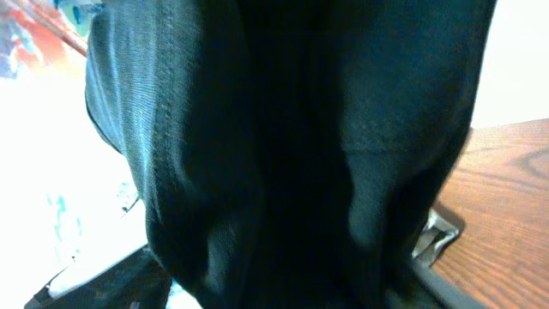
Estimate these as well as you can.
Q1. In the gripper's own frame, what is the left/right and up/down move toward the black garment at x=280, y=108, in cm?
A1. It needs 0.3 cm to the right and 5.1 cm up.

